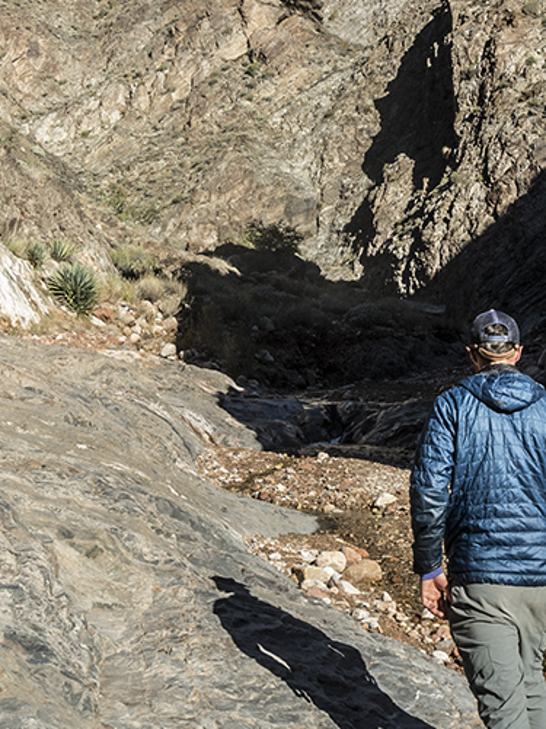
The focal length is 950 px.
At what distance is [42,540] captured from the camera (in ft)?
16.3

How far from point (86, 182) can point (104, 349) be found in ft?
77.8

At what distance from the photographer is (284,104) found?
37.2 m

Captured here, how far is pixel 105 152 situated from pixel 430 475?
3738cm

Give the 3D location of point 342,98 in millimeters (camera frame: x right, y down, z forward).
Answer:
(2750, -10505, 36274)

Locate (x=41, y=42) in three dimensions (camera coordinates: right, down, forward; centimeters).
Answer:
(-1067, -1476, 4232)

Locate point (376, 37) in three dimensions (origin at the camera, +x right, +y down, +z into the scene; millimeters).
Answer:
(4286, -13587, 37779)

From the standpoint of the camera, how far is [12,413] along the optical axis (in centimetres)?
768

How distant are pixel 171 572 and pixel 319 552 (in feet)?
7.60

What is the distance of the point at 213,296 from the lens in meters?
18.9

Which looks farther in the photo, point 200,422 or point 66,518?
point 200,422

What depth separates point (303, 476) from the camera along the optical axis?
10.5 meters

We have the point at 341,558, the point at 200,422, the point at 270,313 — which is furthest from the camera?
the point at 270,313

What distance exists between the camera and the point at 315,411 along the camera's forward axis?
14591 millimetres

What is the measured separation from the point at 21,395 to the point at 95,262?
9.51m

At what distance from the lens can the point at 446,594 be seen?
3.73 meters

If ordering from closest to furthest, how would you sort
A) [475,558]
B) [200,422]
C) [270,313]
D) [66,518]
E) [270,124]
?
1. [475,558]
2. [66,518]
3. [200,422]
4. [270,313]
5. [270,124]

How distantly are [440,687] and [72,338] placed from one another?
421 inches

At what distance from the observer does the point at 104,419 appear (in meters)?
8.89

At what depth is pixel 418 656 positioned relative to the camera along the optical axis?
5.46 m

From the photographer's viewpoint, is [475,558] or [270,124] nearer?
[475,558]

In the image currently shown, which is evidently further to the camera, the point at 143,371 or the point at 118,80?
the point at 118,80

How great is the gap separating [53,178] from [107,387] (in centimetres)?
983
